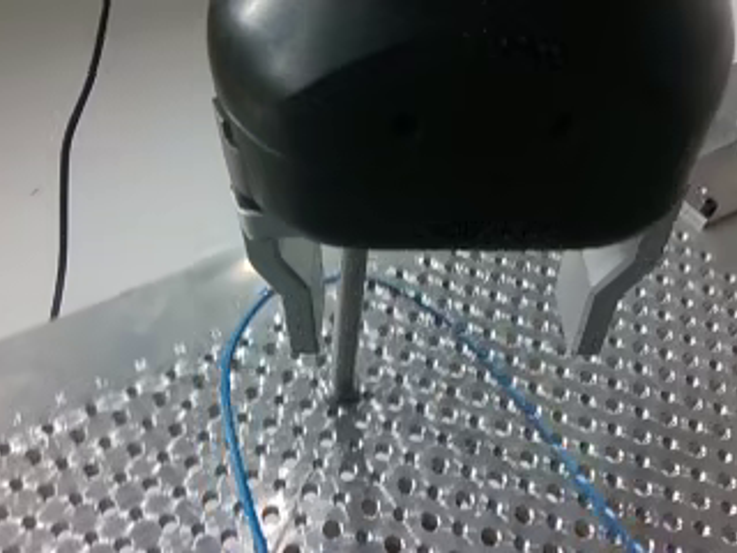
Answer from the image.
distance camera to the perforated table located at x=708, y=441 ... 35 centimetres
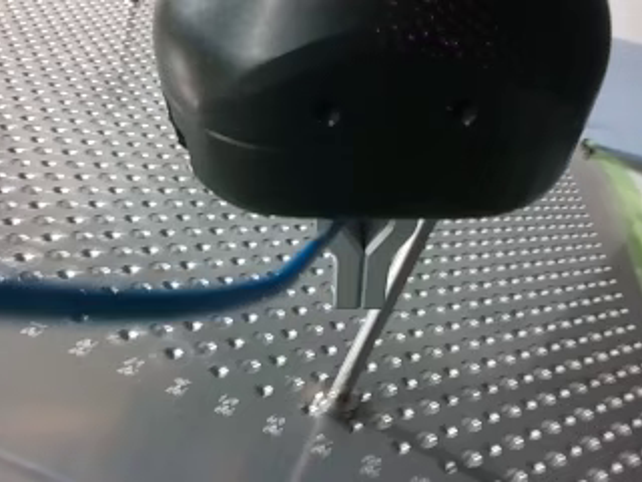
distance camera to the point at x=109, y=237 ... 30 centimetres
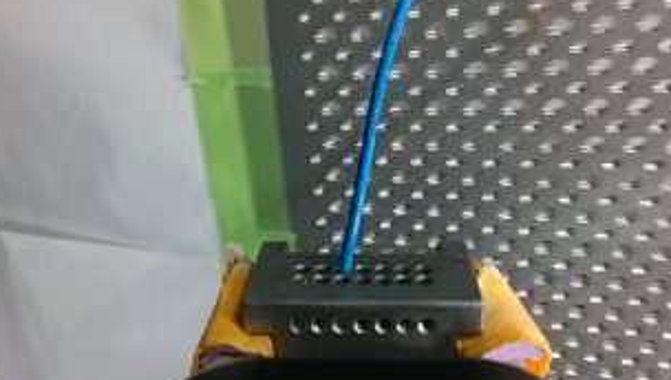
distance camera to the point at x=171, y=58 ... 39 centimetres
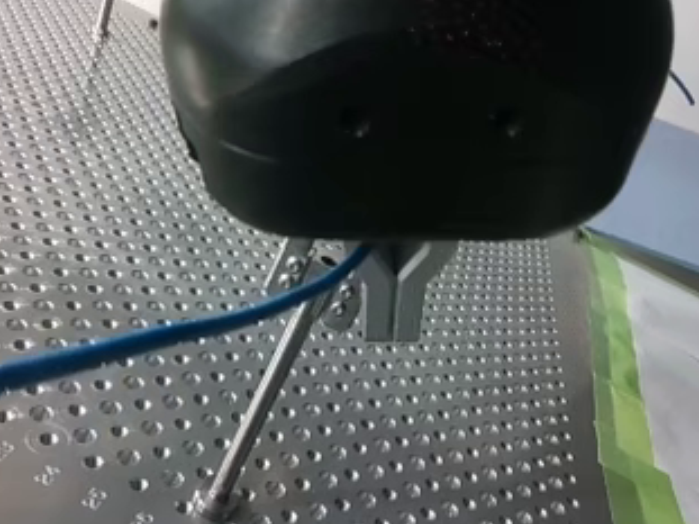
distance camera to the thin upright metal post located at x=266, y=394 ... 25 centimetres
